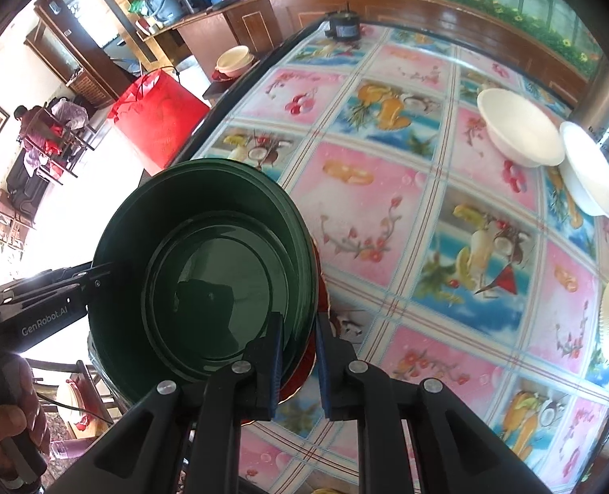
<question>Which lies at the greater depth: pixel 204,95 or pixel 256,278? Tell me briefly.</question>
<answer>It would be pixel 204,95.</answer>
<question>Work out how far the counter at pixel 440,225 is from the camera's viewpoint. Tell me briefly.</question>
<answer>20.6 centimeters or so.</answer>
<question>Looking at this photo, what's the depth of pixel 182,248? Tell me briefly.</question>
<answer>Depth: 19.7 centimeters.</answer>
